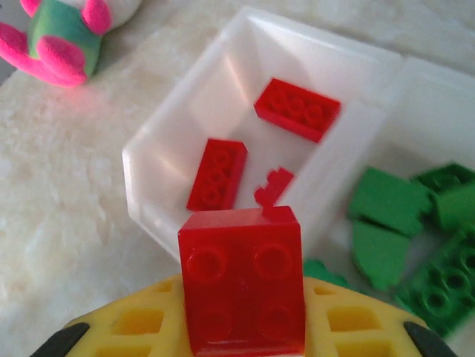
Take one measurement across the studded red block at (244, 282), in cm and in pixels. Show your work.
Real size ≈ 2.9 cm
Edge pixels: (184, 287), (302, 279)
Size in pixels = sqrt((302 - 184)^2 + (287 - 279)^2) = 118 px
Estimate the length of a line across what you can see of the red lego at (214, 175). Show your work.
Real size ≈ 3.5 cm
Edge pixels: (198, 170), (239, 183)
Size in pixels = sqrt((239 - 198)^2 + (183 - 170)^2) = 43 px
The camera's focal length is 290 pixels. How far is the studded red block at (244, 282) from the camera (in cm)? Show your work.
Distance from the camera = focal length * real size / size in pixels = 290 * 2.9 / 118 = 7.1 cm
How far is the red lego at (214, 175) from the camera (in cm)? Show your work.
Distance from the camera = focal length * real size / size in pixels = 290 * 3.5 / 43 = 23.6 cm
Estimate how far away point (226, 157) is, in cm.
23.7
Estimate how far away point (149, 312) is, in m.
0.070
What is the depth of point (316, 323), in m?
0.064
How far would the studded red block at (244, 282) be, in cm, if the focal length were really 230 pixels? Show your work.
Distance from the camera = focal length * real size / size in pixels = 230 * 2.9 / 118 = 5.7 cm
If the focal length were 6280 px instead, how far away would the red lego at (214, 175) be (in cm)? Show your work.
Distance from the camera = focal length * real size / size in pixels = 6280 * 3.5 / 43 = 511.2 cm
